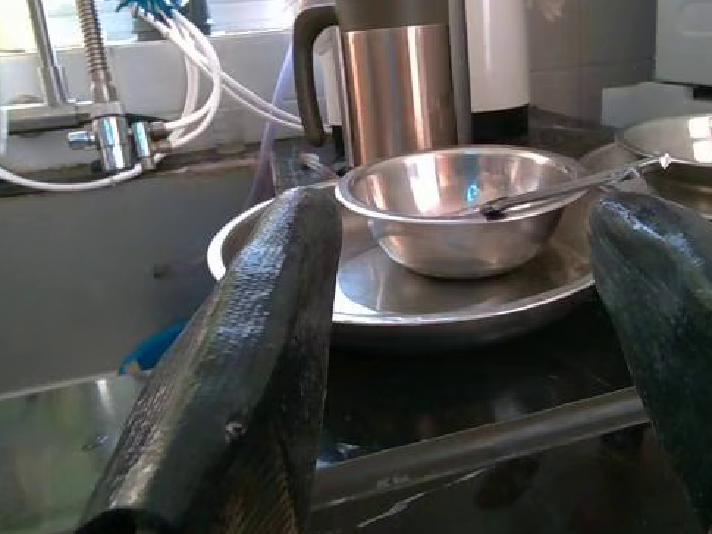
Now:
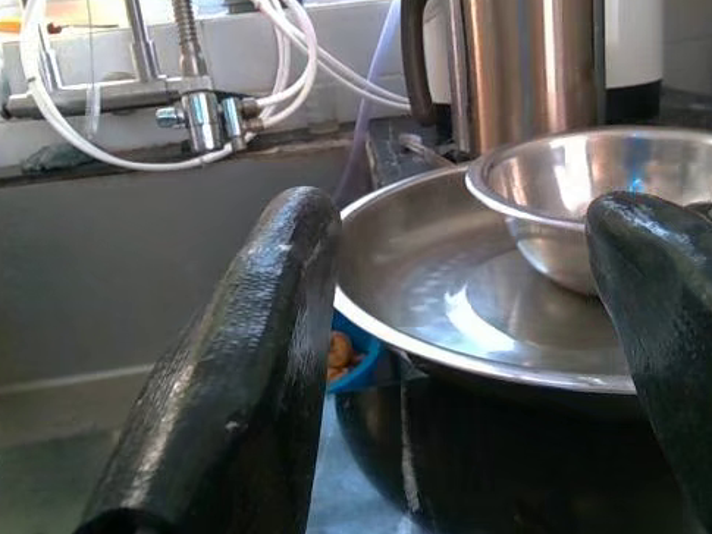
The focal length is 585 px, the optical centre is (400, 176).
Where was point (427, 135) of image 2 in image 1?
[324, 154]
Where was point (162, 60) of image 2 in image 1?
[71, 85]
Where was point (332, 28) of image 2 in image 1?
[239, 55]
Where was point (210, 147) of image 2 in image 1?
[120, 167]
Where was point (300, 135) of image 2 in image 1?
[207, 155]
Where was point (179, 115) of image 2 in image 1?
[91, 137]
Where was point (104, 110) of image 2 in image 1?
[12, 133]
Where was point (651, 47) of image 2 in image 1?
[518, 76]
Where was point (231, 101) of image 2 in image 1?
[140, 125]
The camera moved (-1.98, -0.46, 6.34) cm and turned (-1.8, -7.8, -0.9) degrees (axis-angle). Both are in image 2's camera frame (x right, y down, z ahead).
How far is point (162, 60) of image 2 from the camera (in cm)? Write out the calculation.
Match in image 1: (71, 85)
Lens distortion: small
Without the rotation = (71, 85) rotated by (1.8, 7.8, 0.9) degrees = (169, 68)
Disparity in y = 68 − 60 = 8 px, too small to triangulate
Depth by eye ≈ 58.8 cm
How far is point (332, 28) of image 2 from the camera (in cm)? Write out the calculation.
Match in image 1: (239, 55)
Lens distortion: small
Without the rotation = (239, 55) rotated by (1.8, 7.8, 0.9) degrees = (323, 37)
Disparity in x = 323 − 332 = -9 px, too small to triangulate
Depth by eye ≈ 61.4 cm
